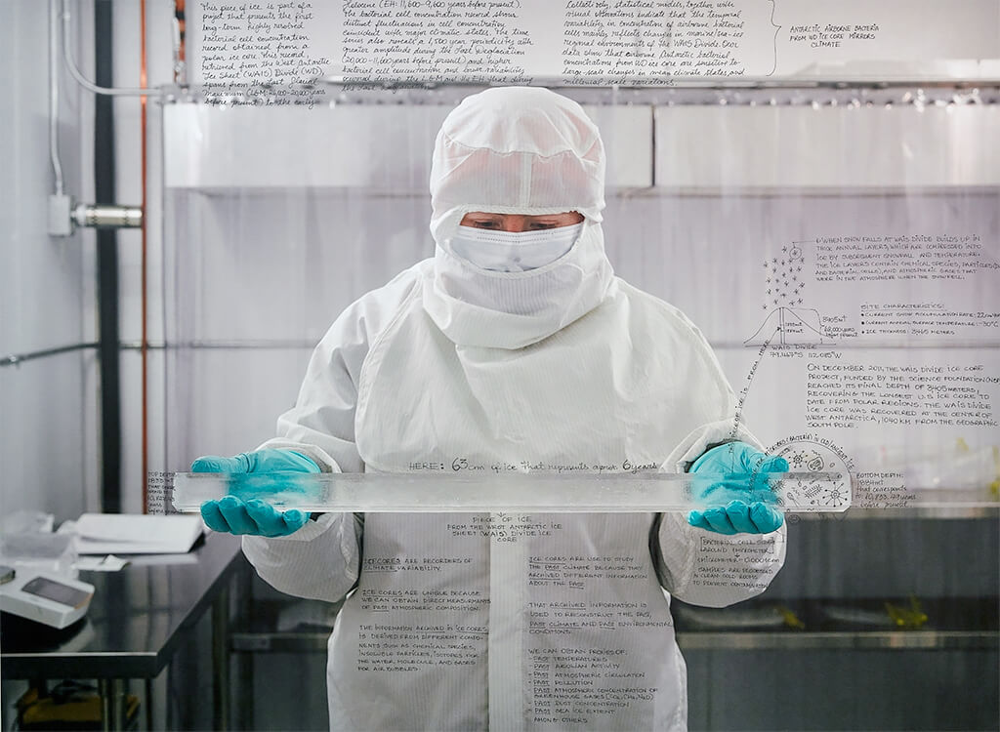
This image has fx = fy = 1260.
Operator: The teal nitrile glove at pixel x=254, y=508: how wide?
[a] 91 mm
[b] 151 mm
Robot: a
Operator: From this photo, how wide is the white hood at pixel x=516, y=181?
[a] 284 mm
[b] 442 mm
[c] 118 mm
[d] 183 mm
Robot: d
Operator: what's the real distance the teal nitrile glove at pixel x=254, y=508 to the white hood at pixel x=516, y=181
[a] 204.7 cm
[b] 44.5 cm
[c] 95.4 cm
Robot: b
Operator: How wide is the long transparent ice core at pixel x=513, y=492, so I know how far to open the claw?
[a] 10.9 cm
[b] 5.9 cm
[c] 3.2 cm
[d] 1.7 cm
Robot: c
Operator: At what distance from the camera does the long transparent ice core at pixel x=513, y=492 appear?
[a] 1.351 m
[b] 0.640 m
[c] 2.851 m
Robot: a
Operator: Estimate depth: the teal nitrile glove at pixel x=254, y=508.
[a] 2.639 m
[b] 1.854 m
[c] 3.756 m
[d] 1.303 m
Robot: d
